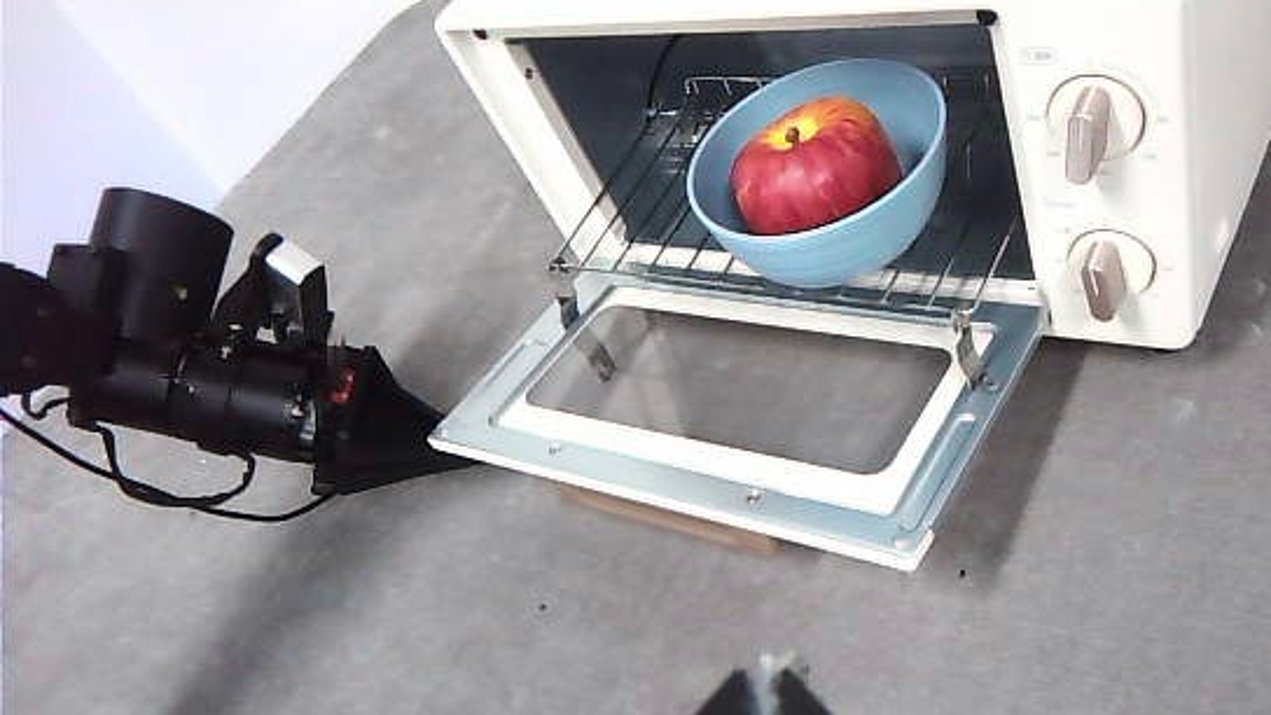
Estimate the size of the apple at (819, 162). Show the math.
Real size ≈ 7.2 cm
Edge pixels: (736, 204), (884, 130)
Apparent size = √((884 − 736)² + (204 − 130)²) = 165 px
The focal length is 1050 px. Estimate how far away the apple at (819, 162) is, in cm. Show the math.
Depth = focal length × real size / apparent size = 1050 × 7.2 / 165 = 45.8 cm
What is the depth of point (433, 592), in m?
0.581
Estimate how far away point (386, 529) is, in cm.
62.4
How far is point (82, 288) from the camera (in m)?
0.495
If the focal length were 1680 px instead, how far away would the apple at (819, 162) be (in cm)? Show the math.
Depth = focal length × real size / apparent size = 1680 × 7.2 / 165 = 73.3 cm
